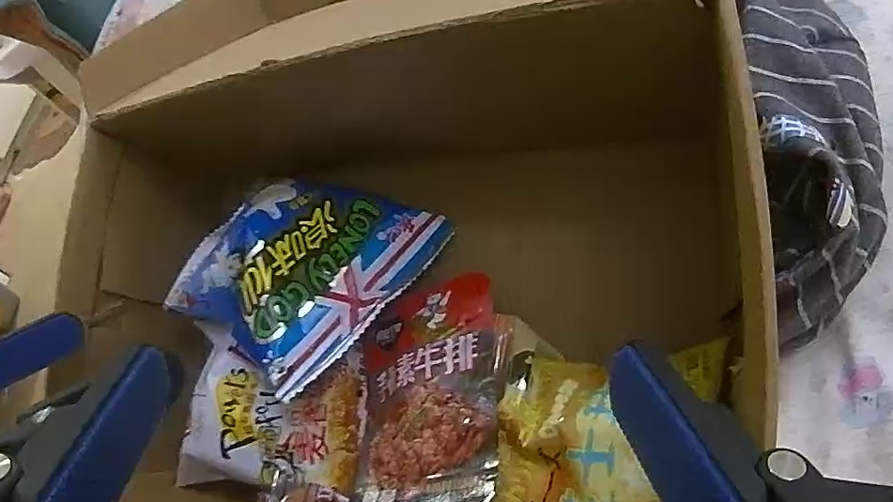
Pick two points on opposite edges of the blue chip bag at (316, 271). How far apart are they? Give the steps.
Physical span ≈ 7.5 cm
Opposite edges: (244, 202), (370, 323)
Span in pixels = sqrt((370 - 244)^2 + (323 - 202)^2) = 175 px
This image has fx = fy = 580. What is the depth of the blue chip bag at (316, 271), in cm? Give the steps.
Depth = focal length * physical span / span in pixels = 580 * 7.5 / 175 = 24.9 cm
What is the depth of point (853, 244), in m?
0.150
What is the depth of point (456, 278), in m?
0.233
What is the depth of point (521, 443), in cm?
17.5
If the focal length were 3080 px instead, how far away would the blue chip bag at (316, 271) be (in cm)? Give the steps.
Depth = focal length * physical span / span in pixels = 3080 * 7.5 / 175 = 132.0 cm
